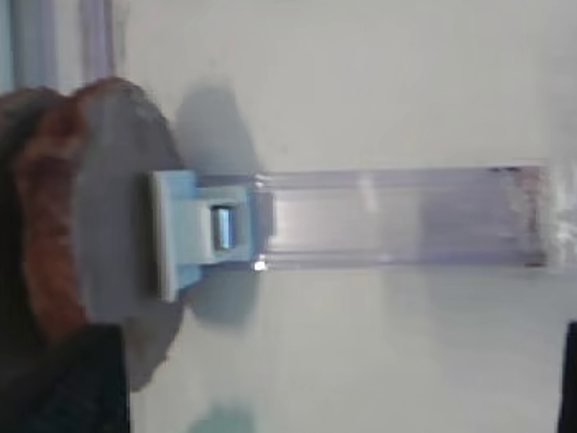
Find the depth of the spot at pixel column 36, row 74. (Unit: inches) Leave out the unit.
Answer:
12
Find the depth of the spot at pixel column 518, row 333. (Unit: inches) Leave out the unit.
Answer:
11
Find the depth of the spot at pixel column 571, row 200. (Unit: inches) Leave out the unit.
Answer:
10
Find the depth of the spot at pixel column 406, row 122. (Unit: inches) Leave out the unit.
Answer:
11
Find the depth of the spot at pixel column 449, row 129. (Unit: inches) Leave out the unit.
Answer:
11
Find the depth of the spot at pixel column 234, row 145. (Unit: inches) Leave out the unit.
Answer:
11
